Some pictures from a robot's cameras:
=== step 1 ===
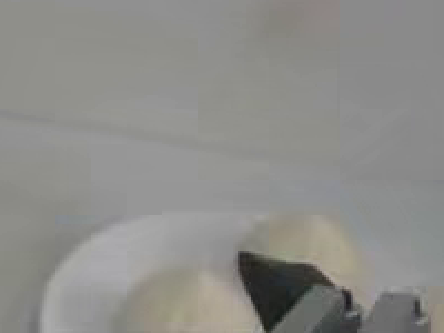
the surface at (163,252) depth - 52.6 centimeters
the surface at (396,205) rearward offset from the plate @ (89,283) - 23.9 centimeters
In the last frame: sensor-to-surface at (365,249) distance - 61.4 centimeters
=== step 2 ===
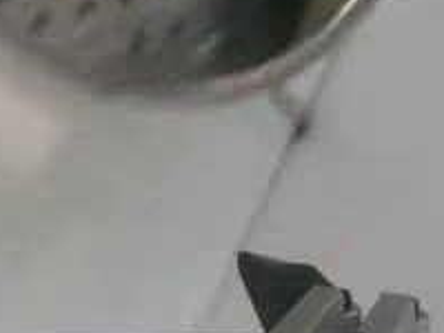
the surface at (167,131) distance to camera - 55.8 centimeters
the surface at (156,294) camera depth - 56.9 centimeters
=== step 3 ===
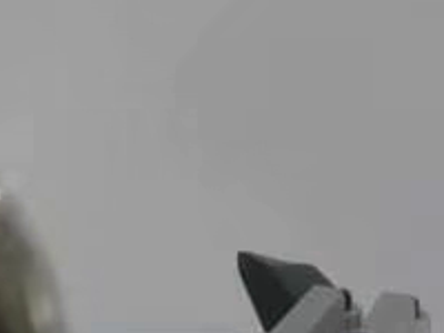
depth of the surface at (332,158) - 51.5 centimeters
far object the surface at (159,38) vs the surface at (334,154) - The surface at (159,38)
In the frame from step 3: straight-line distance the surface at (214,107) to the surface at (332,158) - 10.0 centimeters
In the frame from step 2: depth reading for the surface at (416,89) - 59.4 centimeters
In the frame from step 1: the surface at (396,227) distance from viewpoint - 66.6 centimeters
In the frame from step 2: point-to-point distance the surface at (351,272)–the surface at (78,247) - 19.1 centimeters
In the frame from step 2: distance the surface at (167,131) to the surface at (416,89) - 19.1 centimeters
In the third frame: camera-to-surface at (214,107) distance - 56.5 centimeters
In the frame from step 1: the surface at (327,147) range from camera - 77.1 centimeters
